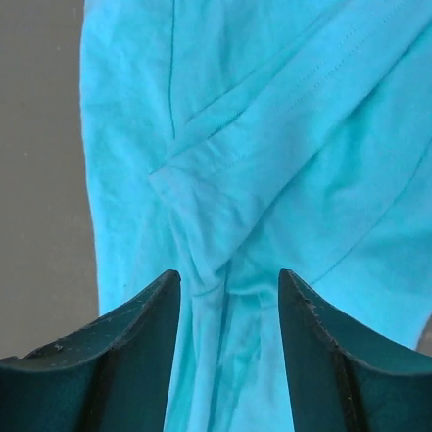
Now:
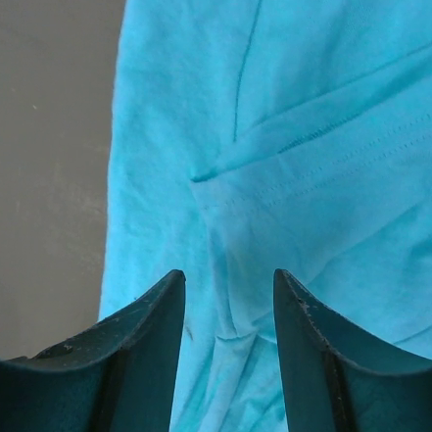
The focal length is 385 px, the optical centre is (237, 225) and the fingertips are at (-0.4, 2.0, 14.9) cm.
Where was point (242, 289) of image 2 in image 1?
[199, 246]
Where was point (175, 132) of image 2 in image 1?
[131, 143]
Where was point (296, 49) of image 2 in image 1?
[202, 64]
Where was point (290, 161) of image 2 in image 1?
[216, 143]
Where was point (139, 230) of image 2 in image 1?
[118, 227]
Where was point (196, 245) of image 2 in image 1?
[162, 226]
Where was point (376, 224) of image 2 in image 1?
[289, 174]
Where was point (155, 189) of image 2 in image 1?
[125, 192]
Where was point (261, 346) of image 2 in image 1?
[232, 301]
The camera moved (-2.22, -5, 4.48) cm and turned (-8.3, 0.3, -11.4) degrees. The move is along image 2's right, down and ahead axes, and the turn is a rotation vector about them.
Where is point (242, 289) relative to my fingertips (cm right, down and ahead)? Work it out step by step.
Match in image 1: (199, 246)
Lens distortion: small
With the camera's turn undone = (199, 246) rotated by (8.3, -0.3, 11.4) degrees = (199, 182)
Parallax in y = 182 - 289 = -107 px
Pixels from centre = 182 - 225 = -43 px
Depth = (focal length × move down - pixels from centre × move ahead) / parallax = (385 × (-5) - (-43) × 4.48) / (-107) = (-1925 - (-192.64)) / (-107) = -1732.36 / (-107) = 16.2 cm
Right of the camera = (x - centre x) × depth / focal length = (242 - 237) × 16.2 / 385 = 0.2 cm
Down from the camera = (y - centre y) × depth / focal length = (289 - 225) × 16.2 / 385 = 2.7 cm
From the fingertips = (right, down, depth) - fingertips = (0.2, 2.7, 16.2) - (-0.4, 2.0, 14.9) = (0.6, 0.7, 1.3) cm
Between the fingers? maybe
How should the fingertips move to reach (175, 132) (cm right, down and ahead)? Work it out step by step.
Match in image 1: (131, 143)
Lens distortion: small
With the camera's turn undone = (131, 143) rotated by (8.3, -0.3, 11.4) degrees = (149, 62)
Parallax in y = 62 - 132 = -70 px
Pixels from centre = 62 - 225 = -163 px
Depth = (focal length × move down - pixels from centre × move ahead) / parallax = (385 × (-5) - (-163) × 4.48) / (-70) = (-1925 - (-730.24)) / (-70) = -1194.76 / (-70) = 17.1 cm
Right of the camera = (x - centre x) × depth / focal length = (175 - 237) × 17.1 / 385 = -2.8 cm
Down from the camera = (y - centre y) × depth / focal length = (132 - 225) × 17.1 / 385 = -4.1 cm
From the fingertips = (right, down, depth) - fingertips = (-2.8, -4.1, 17.1) - (-0.4, 2.0, 14.9) = (-2.4, -6.1, 2.2) cm
Between the fingers? no
